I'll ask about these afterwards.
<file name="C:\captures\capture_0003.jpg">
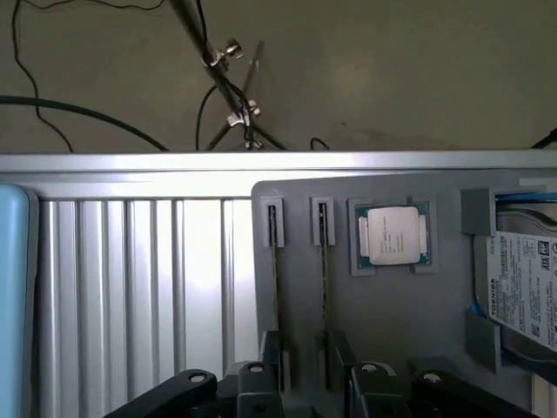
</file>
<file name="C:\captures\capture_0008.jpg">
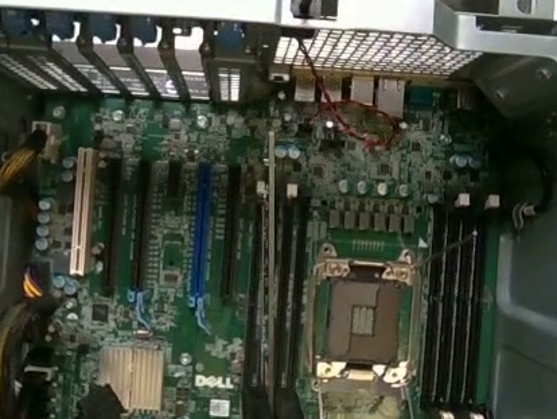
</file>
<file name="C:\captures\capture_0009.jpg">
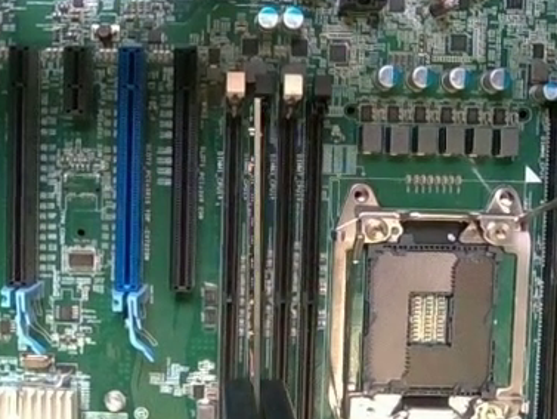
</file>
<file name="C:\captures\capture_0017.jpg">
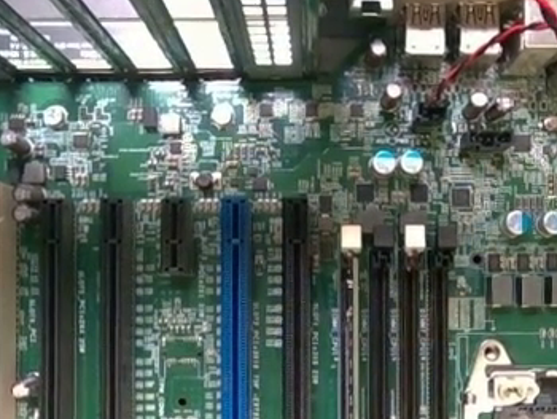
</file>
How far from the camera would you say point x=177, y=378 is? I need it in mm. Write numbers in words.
Two hundred fifteen millimetres.

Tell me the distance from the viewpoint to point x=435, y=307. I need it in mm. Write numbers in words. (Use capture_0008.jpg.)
Three hundred eighty millimetres.

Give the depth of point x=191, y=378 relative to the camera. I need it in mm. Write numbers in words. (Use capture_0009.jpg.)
Two hundred twenty-eight millimetres.

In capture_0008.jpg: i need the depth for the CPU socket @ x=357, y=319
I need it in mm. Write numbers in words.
Three hundred seventy-five millimetres.

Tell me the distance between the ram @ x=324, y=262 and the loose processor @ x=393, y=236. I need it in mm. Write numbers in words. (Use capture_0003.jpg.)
Fifty-four millimetres.

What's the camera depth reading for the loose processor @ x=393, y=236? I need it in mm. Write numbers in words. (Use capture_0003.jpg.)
Two hundred fifty-one millimetres.

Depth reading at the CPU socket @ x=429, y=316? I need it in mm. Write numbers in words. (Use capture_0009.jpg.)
Two hundred thirty-six millimetres.

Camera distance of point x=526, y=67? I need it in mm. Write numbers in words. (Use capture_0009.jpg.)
Two hundred thirty-two millimetres.

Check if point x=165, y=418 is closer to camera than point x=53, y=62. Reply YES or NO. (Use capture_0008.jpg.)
NO.

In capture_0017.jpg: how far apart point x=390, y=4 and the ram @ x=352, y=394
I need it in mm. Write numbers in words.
One hundred twenty-seven millimetres.

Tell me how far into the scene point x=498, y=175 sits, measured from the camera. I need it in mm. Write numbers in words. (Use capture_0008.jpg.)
Three hundred eighty-six millimetres.

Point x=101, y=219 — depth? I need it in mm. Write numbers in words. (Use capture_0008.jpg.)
Three hundred sixty millimetres.

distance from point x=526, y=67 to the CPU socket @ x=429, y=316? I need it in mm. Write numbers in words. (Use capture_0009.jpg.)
One hundred three millimetres.

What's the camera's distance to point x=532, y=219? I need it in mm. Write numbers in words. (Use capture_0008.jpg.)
Three hundred fifty-seven millimetres.

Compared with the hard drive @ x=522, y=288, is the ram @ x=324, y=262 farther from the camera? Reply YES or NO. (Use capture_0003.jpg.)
YES.

